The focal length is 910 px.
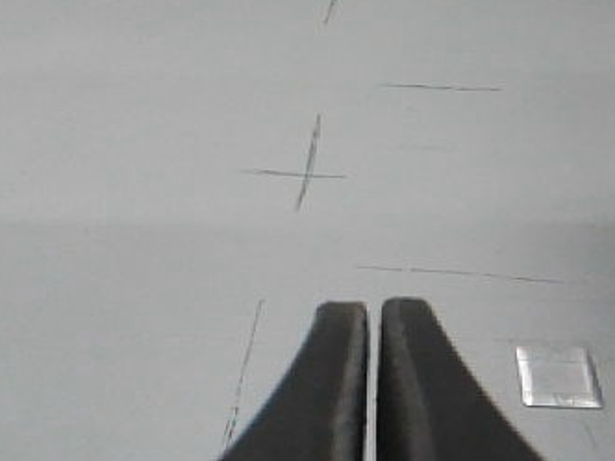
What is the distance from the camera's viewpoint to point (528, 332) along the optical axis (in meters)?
1.473

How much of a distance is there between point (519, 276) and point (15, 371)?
823 millimetres

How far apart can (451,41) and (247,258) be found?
3.361ft

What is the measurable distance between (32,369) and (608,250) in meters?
0.986

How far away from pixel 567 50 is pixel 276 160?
0.891 metres

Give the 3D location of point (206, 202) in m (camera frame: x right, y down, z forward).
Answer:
(-0.195, -0.054, 1.790)

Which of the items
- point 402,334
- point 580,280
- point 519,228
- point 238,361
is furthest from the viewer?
point 519,228

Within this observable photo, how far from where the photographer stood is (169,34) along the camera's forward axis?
7.962ft

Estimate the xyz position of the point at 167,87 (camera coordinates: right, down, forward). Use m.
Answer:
(-0.332, -0.339, 2.182)

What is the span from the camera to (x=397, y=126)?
200.8cm

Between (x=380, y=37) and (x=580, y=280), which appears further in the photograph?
(x=380, y=37)

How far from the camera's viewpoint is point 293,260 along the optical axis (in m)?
1.637

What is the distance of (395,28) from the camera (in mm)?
2437

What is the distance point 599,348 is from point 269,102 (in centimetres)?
98.8

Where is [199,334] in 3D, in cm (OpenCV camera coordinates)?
(-17.1, 16.3, 149.5)

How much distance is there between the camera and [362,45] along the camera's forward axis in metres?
2.355

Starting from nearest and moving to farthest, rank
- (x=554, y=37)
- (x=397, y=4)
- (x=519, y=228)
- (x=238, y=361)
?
(x=238, y=361), (x=519, y=228), (x=554, y=37), (x=397, y=4)

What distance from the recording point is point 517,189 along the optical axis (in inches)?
70.70

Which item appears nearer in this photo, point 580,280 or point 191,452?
point 191,452

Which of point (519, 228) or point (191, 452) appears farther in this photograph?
point (519, 228)

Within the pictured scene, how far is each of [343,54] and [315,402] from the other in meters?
2.275

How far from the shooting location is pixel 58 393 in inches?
55.45

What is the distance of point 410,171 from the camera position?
1.862 meters
